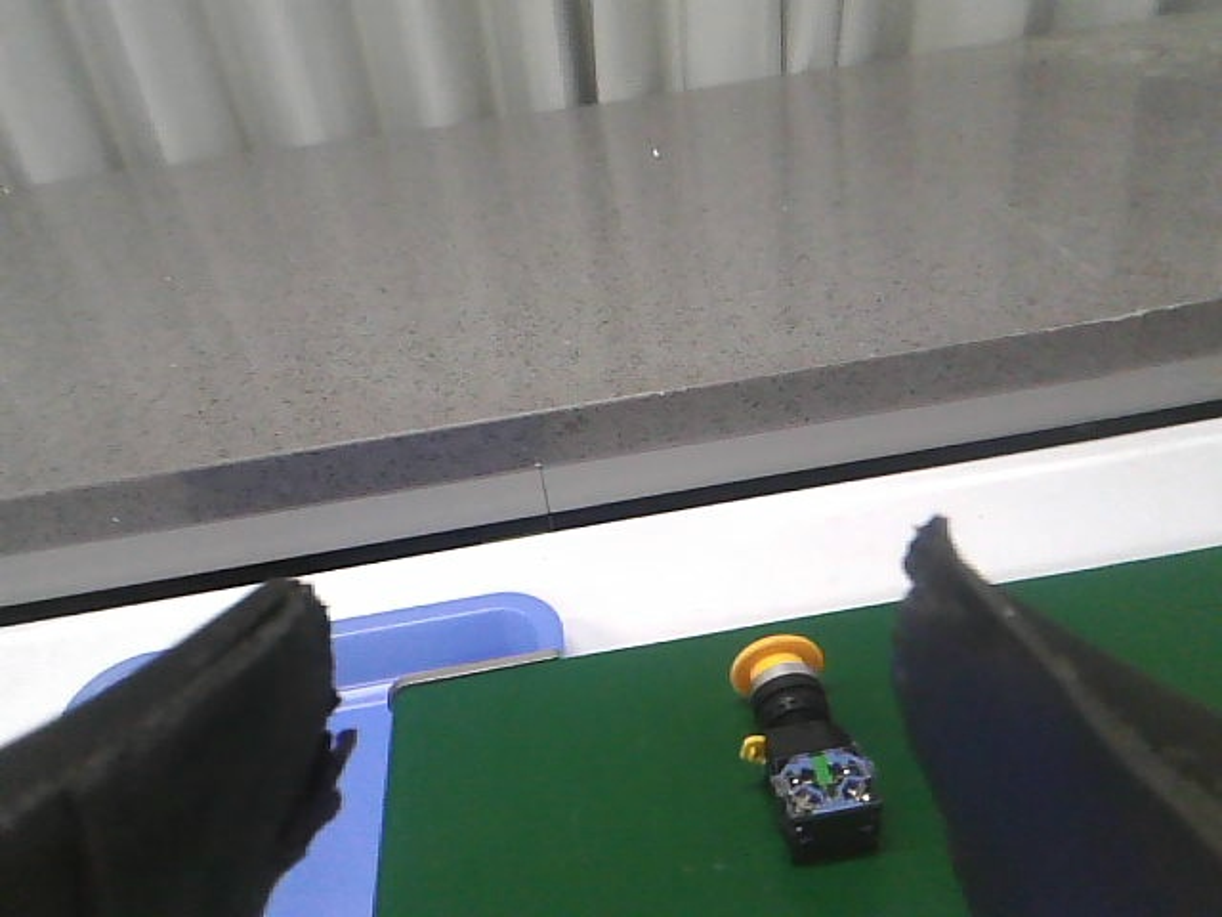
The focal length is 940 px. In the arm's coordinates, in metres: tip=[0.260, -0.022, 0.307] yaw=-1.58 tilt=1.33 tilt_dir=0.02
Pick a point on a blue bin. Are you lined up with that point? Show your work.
Blue bin: pixel (379, 648)
Going straight down, the gripper lands: below the image
Error right in the image: about -0.149 m
Error up in the image: about 0.270 m
Image right, in the arm's axes = (cos(yaw), sin(yaw)) = (cos(-1.58), sin(-1.58)) = (-0.009, -1.000)
Image up, in the arm's axes = (-sin(yaw), cos(yaw)) = (1.000, -0.009)
Move = error right * image right + error up * image up = -0.149 * (-0.009, -1.000) + 0.270 * (1.000, -0.009) = (0.271, 0.147) m
Goal = tip + move = (0.260, -0.022) + (0.271, 0.147) = (0.531, 0.125) m
Distance to move = sqrt(0.271^2 + 0.147^2) = 0.308 m
Lined up (within 0.02 m)? 0.308 >= 0.02, so no
